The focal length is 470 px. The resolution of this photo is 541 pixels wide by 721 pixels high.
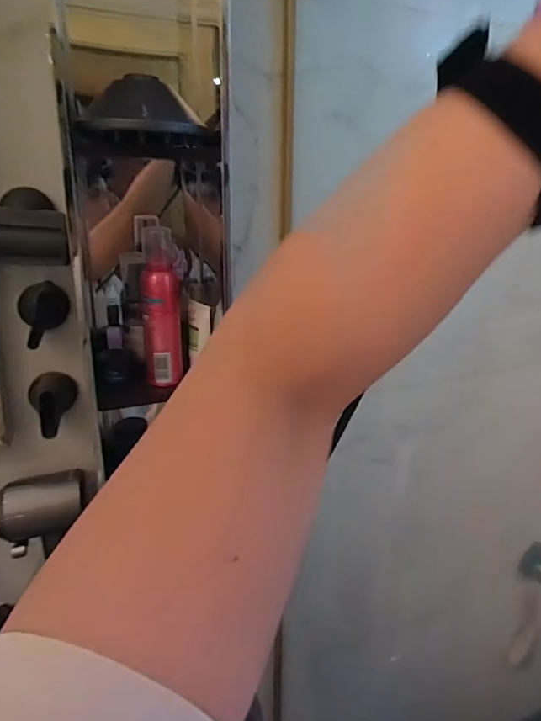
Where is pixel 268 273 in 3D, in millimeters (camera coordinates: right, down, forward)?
(-1, -37, 191)

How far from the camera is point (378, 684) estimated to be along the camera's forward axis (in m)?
1.174

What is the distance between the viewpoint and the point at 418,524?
3.201ft

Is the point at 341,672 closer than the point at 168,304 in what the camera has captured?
No

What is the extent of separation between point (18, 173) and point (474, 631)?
4.475ft

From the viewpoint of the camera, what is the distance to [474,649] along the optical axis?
121.8 cm

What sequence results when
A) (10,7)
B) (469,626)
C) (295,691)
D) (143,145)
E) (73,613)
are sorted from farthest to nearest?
(469,626), (295,691), (10,7), (143,145), (73,613)

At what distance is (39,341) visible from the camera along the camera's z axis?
1.935 feet

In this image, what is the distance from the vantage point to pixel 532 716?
125.3 centimetres

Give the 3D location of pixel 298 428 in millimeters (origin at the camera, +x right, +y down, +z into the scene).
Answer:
(12, 27, 196)

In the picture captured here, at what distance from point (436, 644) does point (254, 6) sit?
135.7 centimetres

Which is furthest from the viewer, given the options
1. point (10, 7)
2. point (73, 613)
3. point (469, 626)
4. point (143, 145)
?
point (469, 626)

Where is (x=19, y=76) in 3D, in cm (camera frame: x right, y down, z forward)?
(-29.0, -33.1, 52.6)

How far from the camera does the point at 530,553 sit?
1.185 meters

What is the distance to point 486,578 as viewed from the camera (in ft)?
3.848

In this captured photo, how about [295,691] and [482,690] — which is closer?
[295,691]

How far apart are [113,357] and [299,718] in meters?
0.981

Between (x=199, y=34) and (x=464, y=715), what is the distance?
61.38 inches

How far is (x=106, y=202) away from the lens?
42.25 inches

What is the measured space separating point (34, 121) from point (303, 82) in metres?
0.341

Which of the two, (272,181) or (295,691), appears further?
(295,691)

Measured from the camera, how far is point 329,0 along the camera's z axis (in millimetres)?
566

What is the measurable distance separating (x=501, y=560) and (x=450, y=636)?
8.75 inches
